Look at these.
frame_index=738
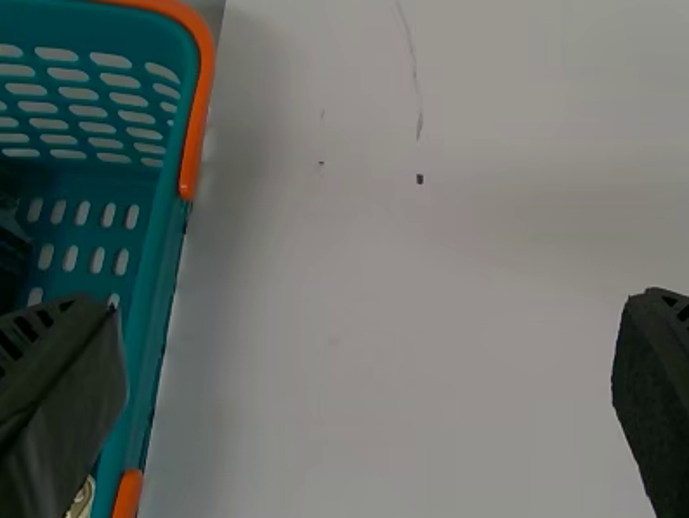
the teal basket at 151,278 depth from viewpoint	309 millimeters
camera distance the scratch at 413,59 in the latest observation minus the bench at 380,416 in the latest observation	71 millimeters
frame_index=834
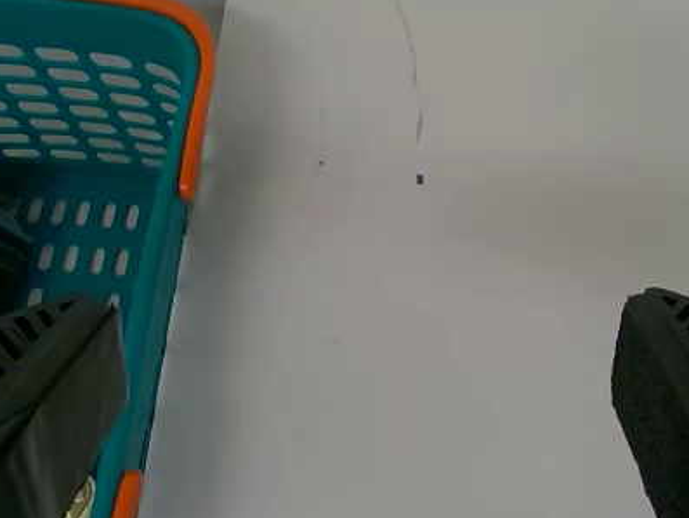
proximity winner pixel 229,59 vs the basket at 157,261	the basket at 157,261
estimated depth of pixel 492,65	419 millimeters
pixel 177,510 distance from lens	338 millimeters
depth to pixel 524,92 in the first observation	411 millimeters
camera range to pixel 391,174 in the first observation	395 millimeters
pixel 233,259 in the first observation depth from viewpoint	380 millimeters
